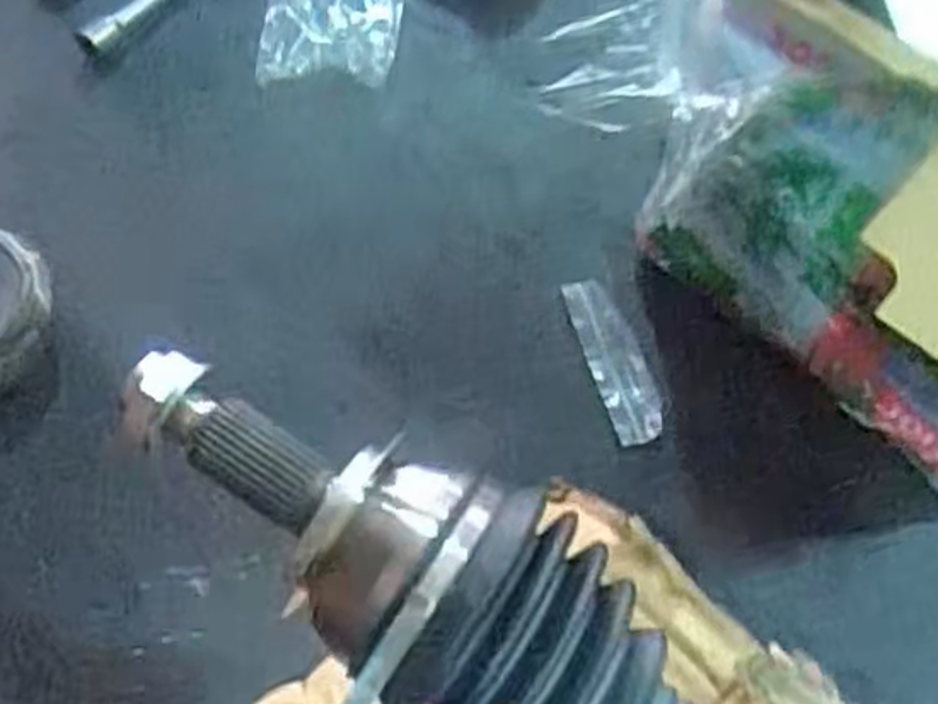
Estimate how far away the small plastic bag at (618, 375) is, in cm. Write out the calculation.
Endpoints: (583, 280), (650, 443)
Real size ≈ 9.3 cm
Size in the image = √((650 − 583)² + (443 − 280)²) = 176 px
Focal length ≈ 1120 px
Distance from the camera = focal length × real size ÷ size in the image = 1120 × 9.3 ÷ 176 = 59.2 cm
